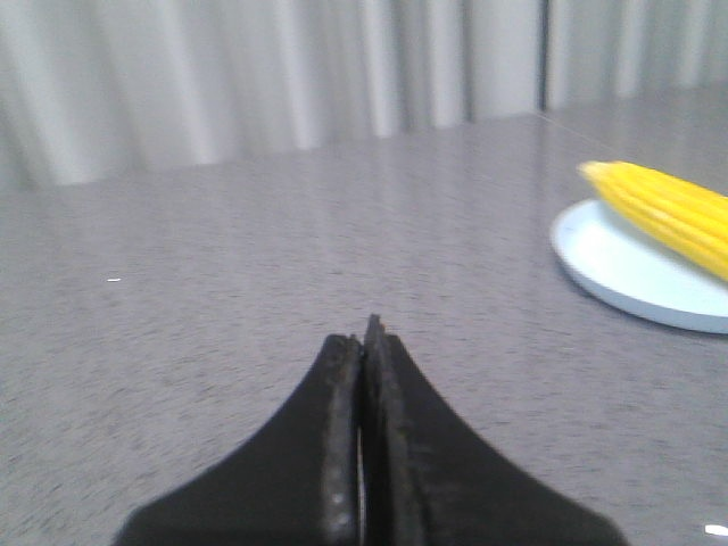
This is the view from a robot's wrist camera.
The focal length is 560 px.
how far away is the surface at <238, 476> from the camera in this shot
Measure in m. Leave out the unit. 0.067
Estimate the distance between the camera and the surface at <619, 413>. Measure in m. Leave out the unit. 0.292
Work out how far the surface at <611, 284> is from the surface at <437, 430>. Measure in m. Leave out the unit. 0.351
